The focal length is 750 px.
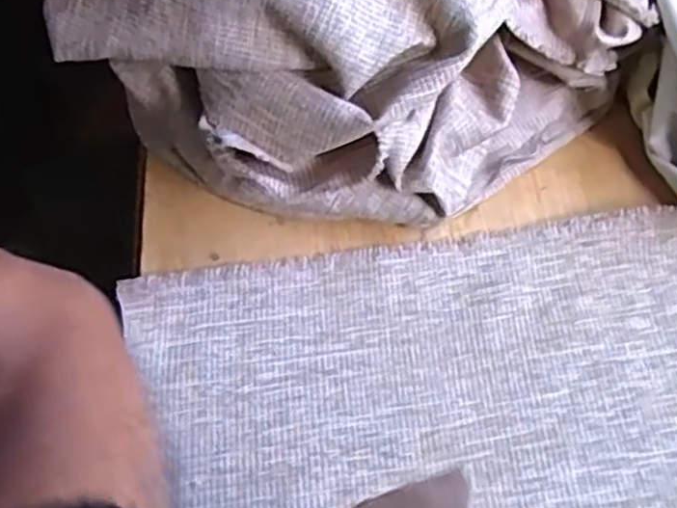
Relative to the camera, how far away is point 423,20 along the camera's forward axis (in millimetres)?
583

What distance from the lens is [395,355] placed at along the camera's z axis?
67.2cm

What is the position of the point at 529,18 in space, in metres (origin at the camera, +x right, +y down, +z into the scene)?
(0.176, -0.216, 0.658)

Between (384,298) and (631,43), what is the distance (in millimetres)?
335

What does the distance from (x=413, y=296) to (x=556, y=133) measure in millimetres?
227

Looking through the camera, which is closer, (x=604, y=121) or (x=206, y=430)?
(x=206, y=430)

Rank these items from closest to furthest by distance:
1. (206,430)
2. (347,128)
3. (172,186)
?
(347,128), (206,430), (172,186)

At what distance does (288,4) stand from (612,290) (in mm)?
393

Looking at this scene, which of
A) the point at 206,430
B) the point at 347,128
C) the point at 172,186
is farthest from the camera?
the point at 172,186

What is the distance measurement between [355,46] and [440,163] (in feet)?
0.47

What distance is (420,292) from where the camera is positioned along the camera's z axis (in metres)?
0.69

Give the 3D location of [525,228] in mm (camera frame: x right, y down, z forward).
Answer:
(177, -26, 715)

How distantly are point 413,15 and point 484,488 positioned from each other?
1.249 feet

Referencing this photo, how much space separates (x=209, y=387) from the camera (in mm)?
659

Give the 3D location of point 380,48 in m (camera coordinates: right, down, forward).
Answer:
(0.033, -0.162, 0.570)

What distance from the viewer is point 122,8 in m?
0.59

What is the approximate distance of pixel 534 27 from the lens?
65.7cm

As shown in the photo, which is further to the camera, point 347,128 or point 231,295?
point 231,295

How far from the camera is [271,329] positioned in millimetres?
676

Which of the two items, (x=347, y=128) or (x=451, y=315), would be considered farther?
(x=451, y=315)

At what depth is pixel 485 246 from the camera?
709 millimetres

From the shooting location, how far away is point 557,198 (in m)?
0.73
